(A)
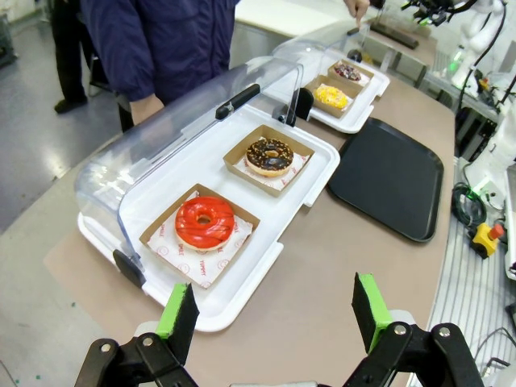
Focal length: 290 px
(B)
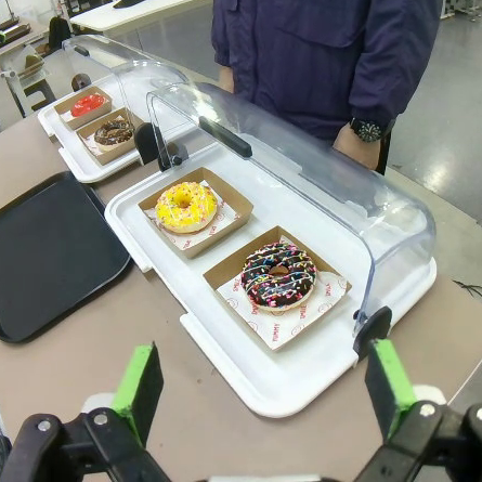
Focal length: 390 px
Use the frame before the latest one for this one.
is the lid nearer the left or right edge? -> left
